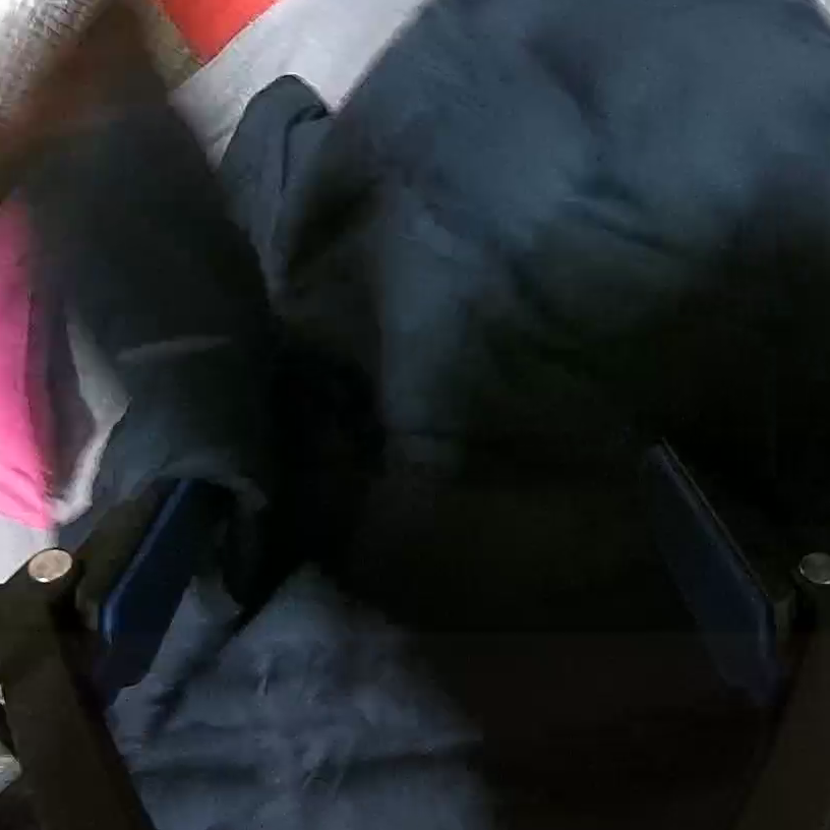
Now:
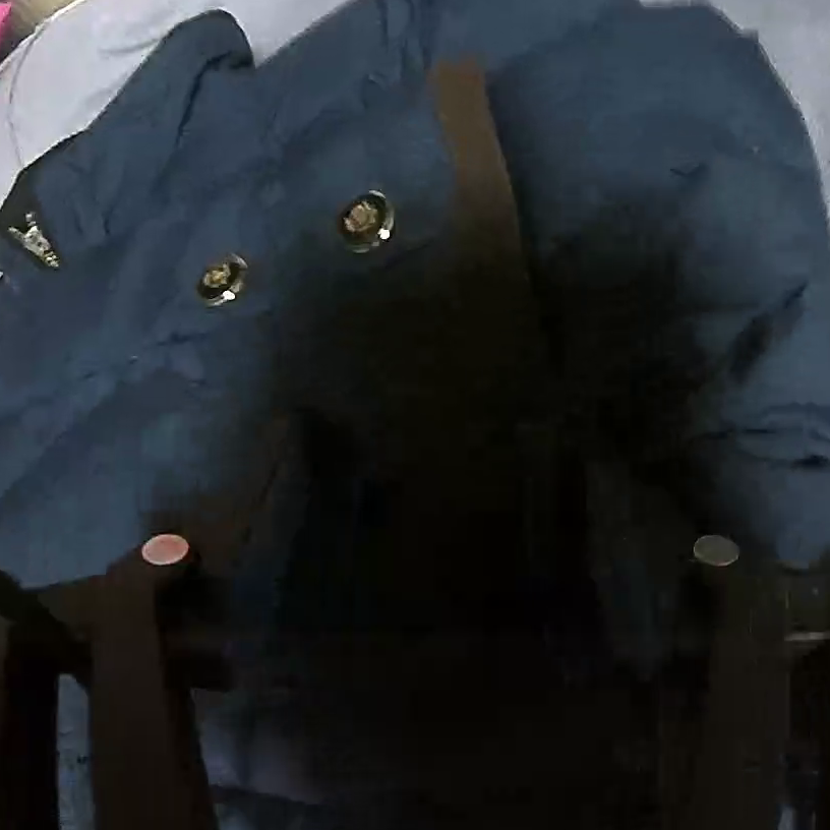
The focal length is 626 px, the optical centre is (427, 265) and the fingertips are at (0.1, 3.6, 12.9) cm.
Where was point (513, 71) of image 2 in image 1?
[561, 36]
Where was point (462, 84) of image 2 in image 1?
[521, 61]
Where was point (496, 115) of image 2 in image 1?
[560, 76]
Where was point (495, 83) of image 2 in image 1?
[550, 51]
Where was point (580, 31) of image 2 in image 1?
out of view
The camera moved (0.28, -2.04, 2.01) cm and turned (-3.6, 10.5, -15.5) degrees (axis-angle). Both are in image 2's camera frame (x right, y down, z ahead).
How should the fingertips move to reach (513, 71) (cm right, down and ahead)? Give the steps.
Same point in image 1: (561, 36)
Lens distortion: too large to triangulate
Estimated depth: about 15.0 cm
Right of the camera: about 2.1 cm
Down from the camera: about -4.8 cm
Offset = (right, down, depth) - fingertips = (2.1, -4.8, 15.0) - (0.1, 3.6, 12.9) = (2.0, -8.4, 2.1) cm
Between the fingers? no
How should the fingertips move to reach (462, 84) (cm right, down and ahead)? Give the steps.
Same point in image 1: (521, 61)
Lens distortion: too large to triangulate
Estimated depth: about 15.1 cm
Right of the camera = (x - centre x) * depth / focal length = (462 - 427) * 15.1 / 626 = 0.8 cm
Down from the camera = (y - centre y) * depth / focal length = (84 - 265) * 15.1 / 626 = -4.4 cm
Offset = (right, down, depth) - fingertips = (0.8, -4.4, 15.1) - (0.1, 3.6, 12.9) = (0.7, -8.0, 2.2) cm
Between the fingers? no
